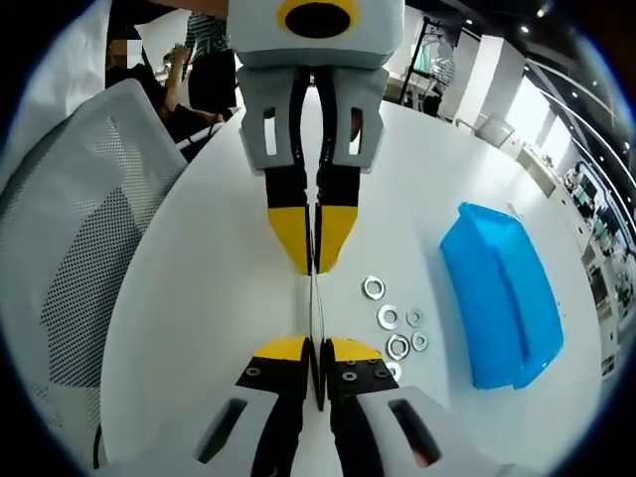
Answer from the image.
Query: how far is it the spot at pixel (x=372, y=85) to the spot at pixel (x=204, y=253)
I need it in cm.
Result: 16.7 cm
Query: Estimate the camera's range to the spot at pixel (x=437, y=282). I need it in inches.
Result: 6.5 in
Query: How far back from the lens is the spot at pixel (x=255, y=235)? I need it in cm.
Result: 17.1 cm
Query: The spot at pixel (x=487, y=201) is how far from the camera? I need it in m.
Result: 0.276 m
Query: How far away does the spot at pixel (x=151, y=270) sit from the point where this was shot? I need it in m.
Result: 0.134 m
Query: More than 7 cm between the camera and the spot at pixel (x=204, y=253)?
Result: yes
